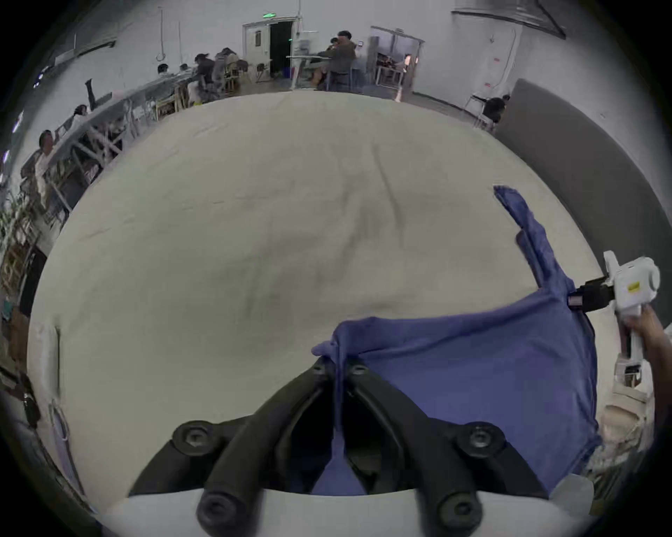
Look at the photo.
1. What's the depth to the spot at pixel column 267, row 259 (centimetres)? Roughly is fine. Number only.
19
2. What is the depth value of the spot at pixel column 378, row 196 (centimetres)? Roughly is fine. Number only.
26
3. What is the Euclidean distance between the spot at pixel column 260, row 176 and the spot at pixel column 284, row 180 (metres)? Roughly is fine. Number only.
0.04
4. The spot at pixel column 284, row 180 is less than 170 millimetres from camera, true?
no
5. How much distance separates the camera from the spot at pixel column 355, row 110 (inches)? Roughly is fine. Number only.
20
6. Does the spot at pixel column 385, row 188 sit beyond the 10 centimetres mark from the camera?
yes
